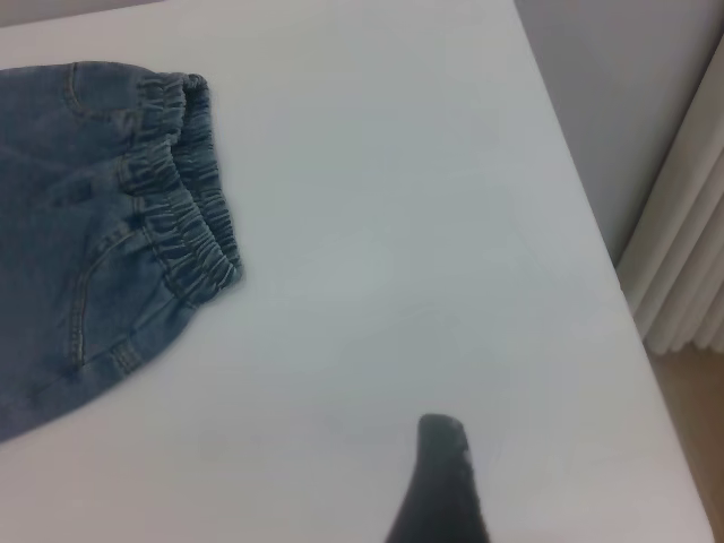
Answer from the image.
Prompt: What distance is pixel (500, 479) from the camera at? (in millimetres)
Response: roughly 99 mm

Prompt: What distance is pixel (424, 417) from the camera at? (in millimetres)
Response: roughly 427 mm

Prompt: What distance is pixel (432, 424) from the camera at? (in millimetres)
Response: roughly 424 mm

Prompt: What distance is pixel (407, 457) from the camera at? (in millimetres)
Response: roughly 418 mm

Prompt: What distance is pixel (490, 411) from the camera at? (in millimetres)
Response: roughly 424 mm

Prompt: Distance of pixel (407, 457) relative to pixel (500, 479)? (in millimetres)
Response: roughly 329 mm

